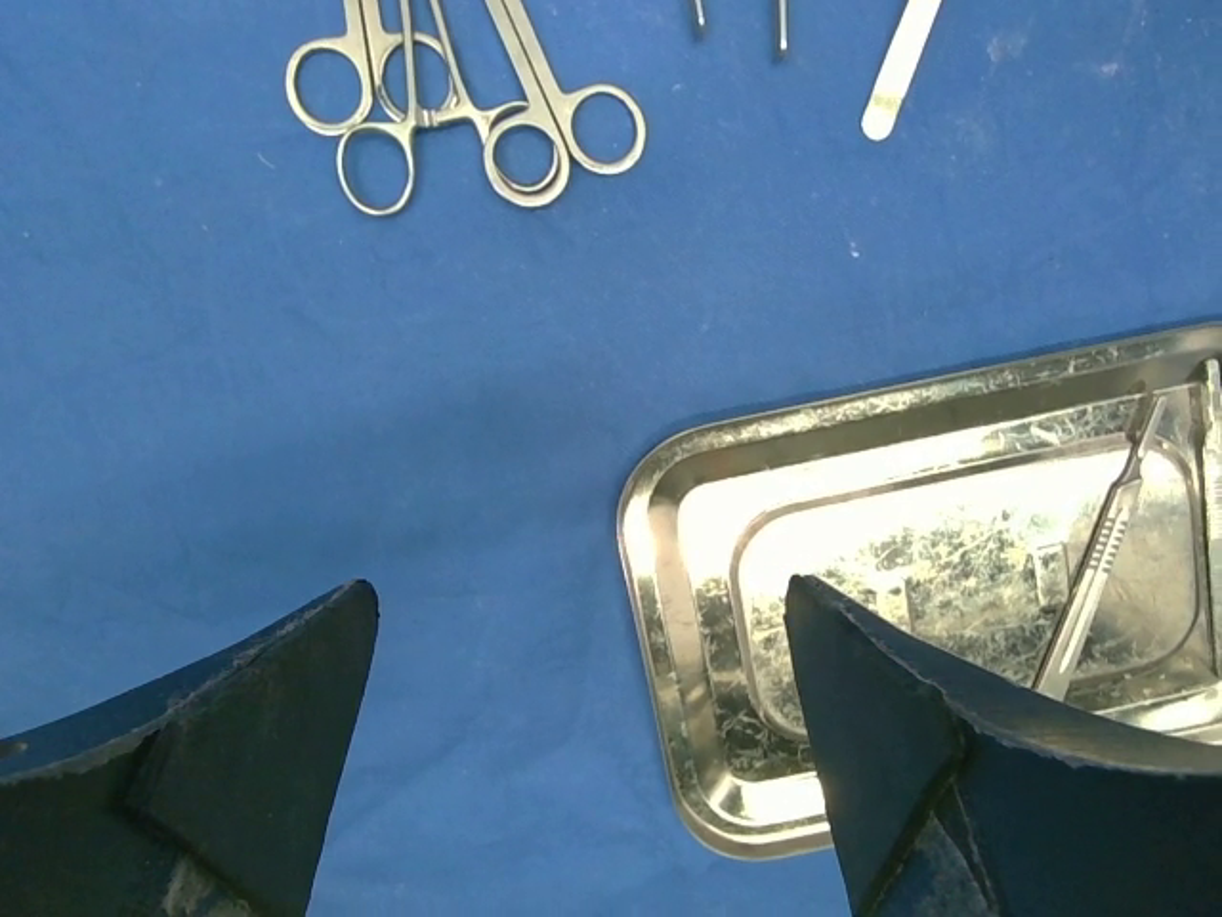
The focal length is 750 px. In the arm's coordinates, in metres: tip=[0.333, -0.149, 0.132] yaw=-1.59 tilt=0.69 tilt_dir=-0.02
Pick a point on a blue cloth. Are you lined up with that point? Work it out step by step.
Blue cloth: pixel (273, 396)
Going straight down, the gripper lands at: (594, 486)
Gap right in the picture ≈ -0.108 m
Gap up in the picture ≈ 0.030 m
Picture right, in the arm's axes = (cos(yaw), sin(yaw)) = (cos(-1.59), sin(-1.59)) = (-0.019, -1.000)
Picture up, in the arm's axes = (-sin(yaw), cos(yaw)) = (1.000, -0.019)
Move = gap right × picture right + gap up × picture up = -0.108 × (-0.019, -1.000) + 0.030 × (1.000, -0.019) = (0.032, 0.107) m
Goal = tip + move = (0.333, -0.149) + (0.032, 0.107) = (0.365, -0.042) m
Distance to move = √(0.032² + 0.107²) = 0.112 m
Lined up (within 0.02 m)? 0.112 ≥ 0.02, so no
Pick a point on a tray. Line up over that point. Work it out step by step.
Tray: pixel (940, 497)
Going straight down, the gripper lands at: (594, 486)
Gap right in the picture ≈ 0.123 m
Gap up in the picture ≈ -0.004 m
Picture right, in the arm's axes = (cos(yaw), sin(yaw)) = (cos(-1.59), sin(-1.59)) = (-0.019, -1.000)
Picture up, in the arm's axes = (-sin(yaw), cos(yaw)) = (1.000, -0.019)
Move = gap right × picture right + gap up × picture up = 0.123 × (-0.019, -1.000) + (-0.004) × (1.000, -0.019) = (-0.006, -0.123) m
Goal = tip + move = (0.333, -0.149) + (-0.006, -0.123) = (0.327, -0.272) m
Distance to move = √((-0.006)² + (-0.123)²) = 0.123 m
Lined up before moving (within 0.02 m)? 0.123 ≥ 0.02, so no
